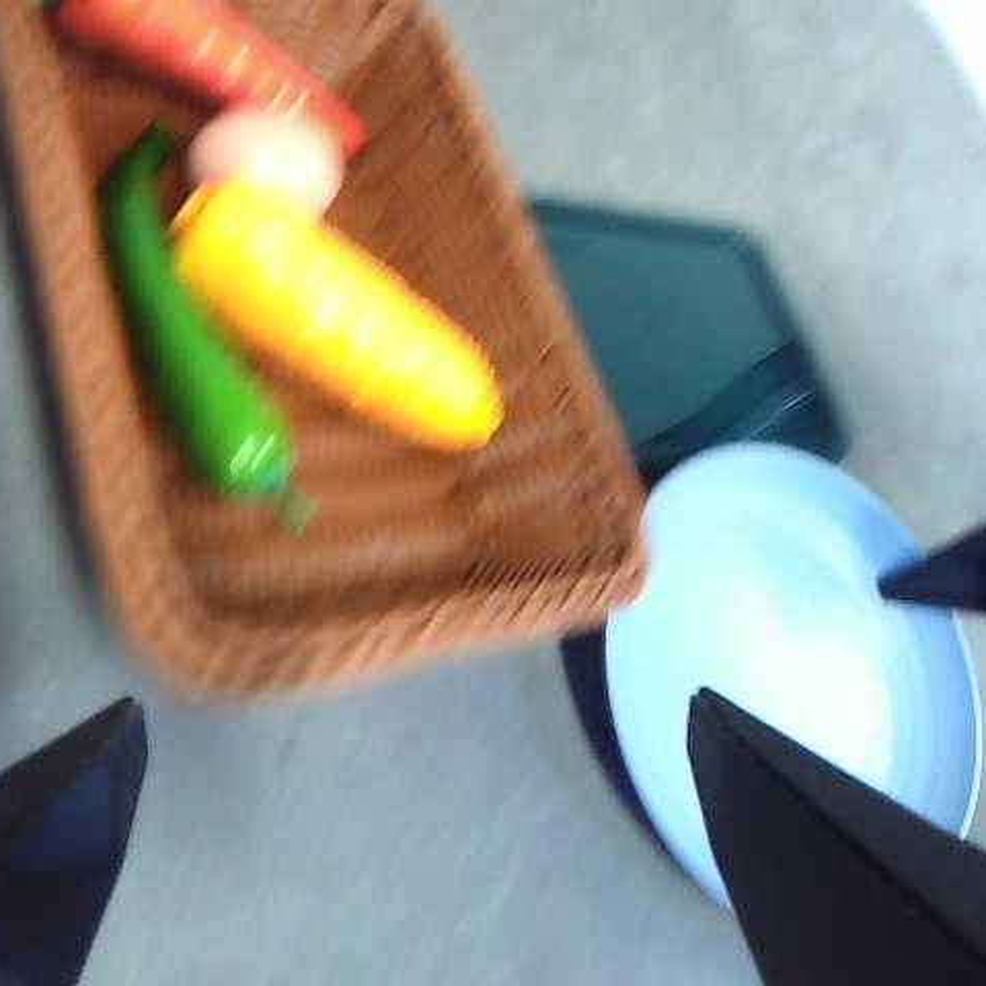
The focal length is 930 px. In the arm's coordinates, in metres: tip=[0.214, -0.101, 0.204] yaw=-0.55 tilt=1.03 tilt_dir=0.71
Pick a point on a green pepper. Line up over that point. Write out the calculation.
Green pepper: pixel (229, 426)
Spot straight below the gripper: (122, 941)
Error right in the image: about -0.003 m
Error up in the image: about 0.142 m
Image right, in the arm's axes = (cos(yaw), sin(yaw)) = (cos(-0.55), sin(-0.55)) = (0.853, -0.523)
Image up, in the arm's axes = (-sin(yaw), cos(yaw)) = (0.523, 0.853)
Move = error right * image right + error up * image up = -0.003 * (0.853, -0.523) + 0.142 * (0.523, 0.853) = (0.072, 0.123) m
Goal = tip + move = (0.214, -0.101) + (0.072, 0.123) = (0.286, 0.022) m
Distance to move = sqrt(0.072^2 + 0.123^2) = 0.143 m
Lined up before the move (within 0.02 m)? 0.143 >= 0.02, so no
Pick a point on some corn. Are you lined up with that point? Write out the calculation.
Corn: pixel (296, 292)
Spot straight below the gripper: (122, 941)
Error right in the image: about 0.010 m
Error up in the image: about 0.195 m
Image right, in the arm's axes = (cos(yaw), sin(yaw)) = (cos(-0.55), sin(-0.55)) = (0.853, -0.523)
Image up, in the arm's axes = (-sin(yaw), cos(yaw)) = (0.523, 0.853)
Move = error right * image right + error up * image up = 0.010 * (0.853, -0.523) + 0.195 * (0.523, 0.853) = (0.111, 0.161) m
Goal = tip + move = (0.214, -0.101) + (0.111, 0.161) = (0.325, 0.060) m
Distance to move = sqrt(0.111^2 + 0.161^2) = 0.196 m
Lined up (within 0.02 m)? 0.196 >= 0.02, so no
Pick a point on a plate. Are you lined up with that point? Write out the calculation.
Plate: pixel (759, 607)
Spot straight below the gripper: (122, 941)
Error right in the image: about 0.271 m
Error up in the image: about 0.163 m
Image right, in the arm's axes = (cos(yaw), sin(yaw)) = (cos(-0.55), sin(-0.55)) = (0.853, -0.523)
Image up, in the arm's axes = (-sin(yaw), cos(yaw)) = (0.523, 0.853)
Move = error right * image right + error up * image up = 0.271 * (0.853, -0.523) + 0.163 * (0.523, 0.853) = (0.316, -0.003) m
Goal = tip + move = (0.214, -0.101) + (0.316, -0.003) = (0.530, -0.104) m
Distance to move = sqrt(0.316^2 + (-0.003)^2) = 0.316 m
Lined up (within 0.02 m)? 0.316 >= 0.02, so no
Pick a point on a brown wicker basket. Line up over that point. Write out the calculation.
Brown wicker basket: pixel (430, 553)
Spot straight below the gripper: (122, 941)
Error right in the image: about 0.090 m
Error up in the image: about 0.141 m
Image right, in the arm's axes = (cos(yaw), sin(yaw)) = (cos(-0.55), sin(-0.55)) = (0.853, -0.523)
Image up, in the arm's axes = (-sin(yaw), cos(yaw)) = (0.523, 0.853)
Move = error right * image right + error up * image up = 0.090 * (0.853, -0.523) + 0.141 * (0.523, 0.853) = (0.151, 0.073) m
Goal = tip + move = (0.214, -0.101) + (0.151, 0.073) = (0.365, -0.028) m
Distance to move = sqrt(0.151^2 + 0.073^2) = 0.168 m
Lined up before the move (within 0.02 m)? 0.168 >= 0.02, so no
